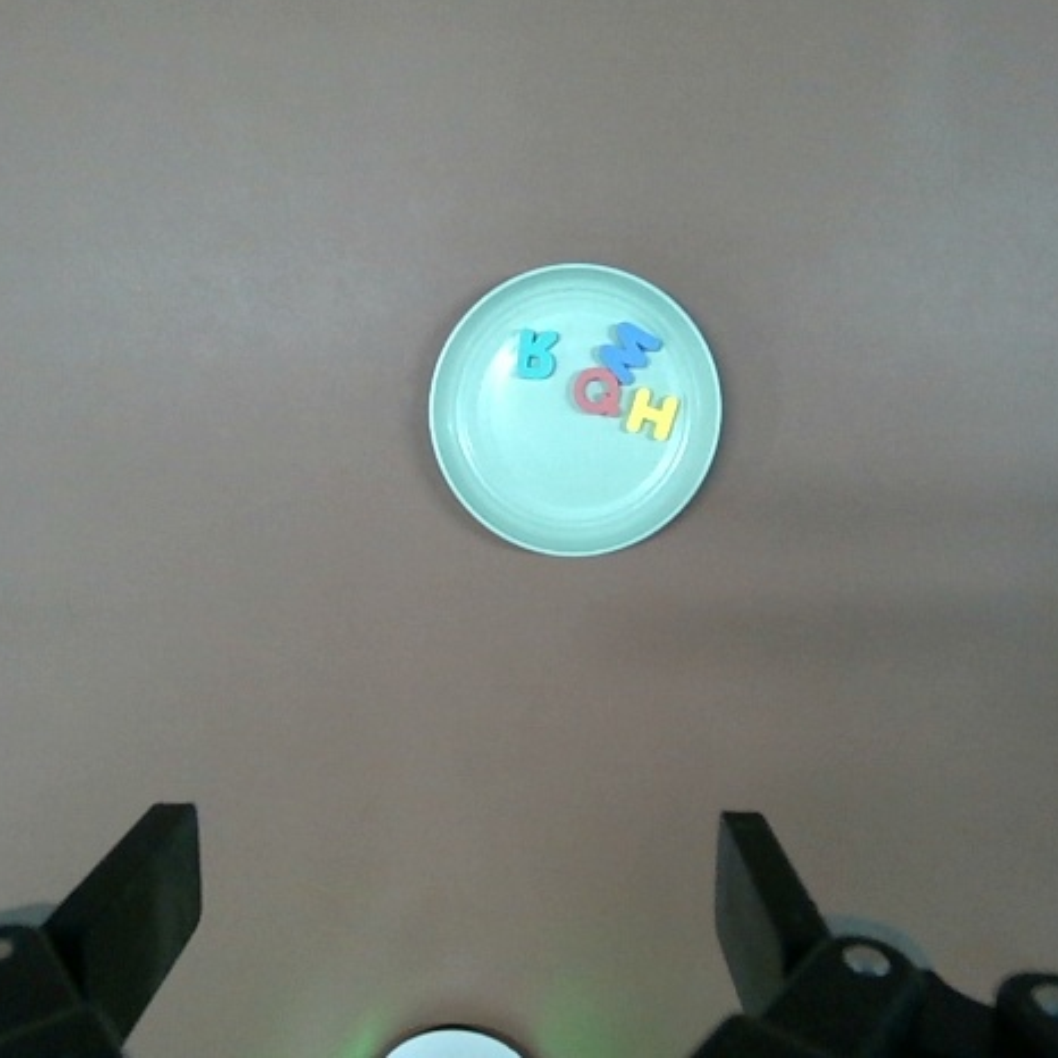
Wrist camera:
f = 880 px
the mint green plate width across (mm): 201
the mint green plate camera depth (mm): 631
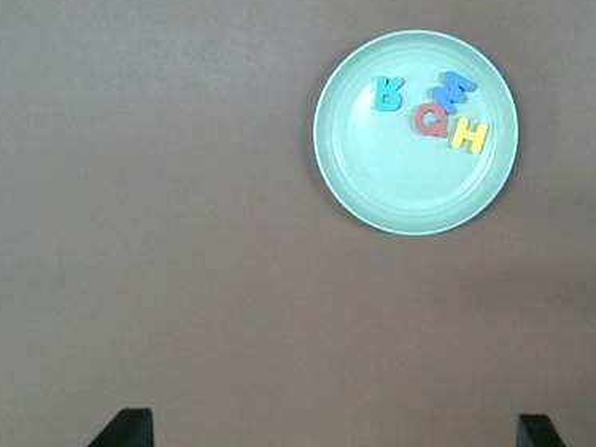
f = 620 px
the mint green plate near (404, 180) camera depth (mm): 632
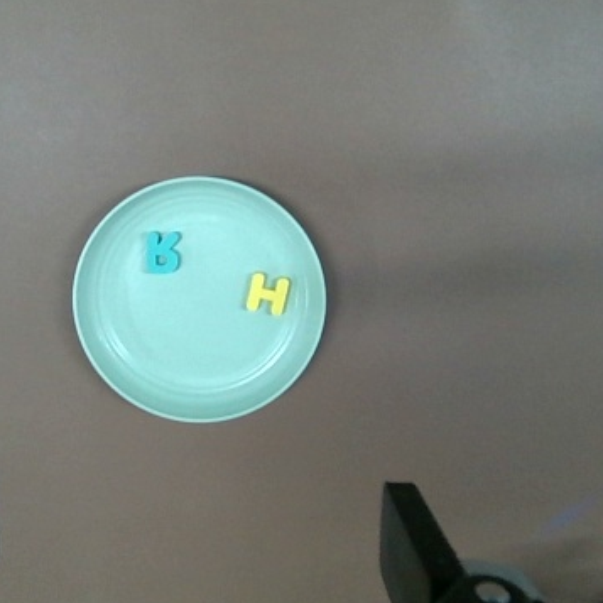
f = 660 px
the mint green plate camera depth (mm): 544
